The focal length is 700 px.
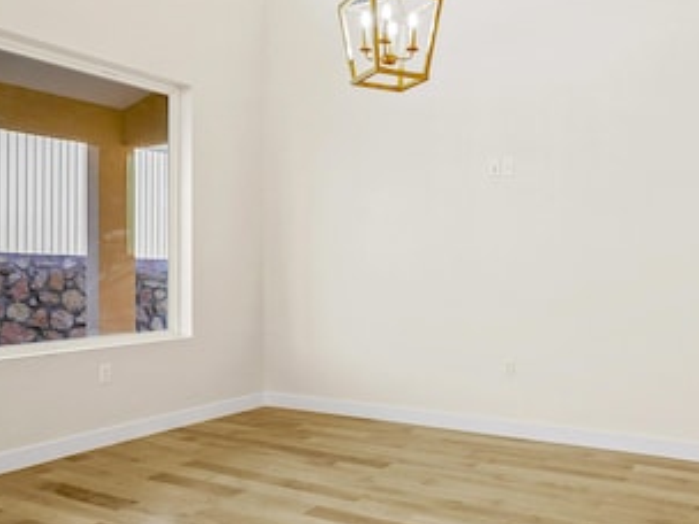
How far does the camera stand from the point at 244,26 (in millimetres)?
5466

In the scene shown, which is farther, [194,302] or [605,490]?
[194,302]

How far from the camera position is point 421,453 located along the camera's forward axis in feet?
13.5

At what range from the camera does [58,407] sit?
426 centimetres

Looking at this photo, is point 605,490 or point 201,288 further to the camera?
point 201,288

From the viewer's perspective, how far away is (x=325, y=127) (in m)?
5.33

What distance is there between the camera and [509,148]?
449 cm

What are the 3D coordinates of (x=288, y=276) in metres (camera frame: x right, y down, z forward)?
(-0.45, 0.12, 5.52)

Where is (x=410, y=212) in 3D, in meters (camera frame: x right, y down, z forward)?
(0.45, -0.35, 4.92)

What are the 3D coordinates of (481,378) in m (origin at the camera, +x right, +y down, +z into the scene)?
(0.90, 0.78, 4.61)

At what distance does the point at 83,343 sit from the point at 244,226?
1502mm

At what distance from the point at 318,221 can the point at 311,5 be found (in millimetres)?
1657

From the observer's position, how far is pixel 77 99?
4.60 metres

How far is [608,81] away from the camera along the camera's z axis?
4109 mm

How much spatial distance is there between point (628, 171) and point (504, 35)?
1243 millimetres

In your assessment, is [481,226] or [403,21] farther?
[481,226]

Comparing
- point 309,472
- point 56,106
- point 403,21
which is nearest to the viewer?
point 403,21

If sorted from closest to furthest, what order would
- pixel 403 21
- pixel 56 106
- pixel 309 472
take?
pixel 403 21 → pixel 309 472 → pixel 56 106

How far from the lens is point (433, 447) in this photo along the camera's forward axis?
168 inches

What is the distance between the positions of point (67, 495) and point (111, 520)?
49cm

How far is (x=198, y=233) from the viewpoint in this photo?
5.15m

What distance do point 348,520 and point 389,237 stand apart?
236cm

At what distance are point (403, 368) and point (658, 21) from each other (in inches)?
110
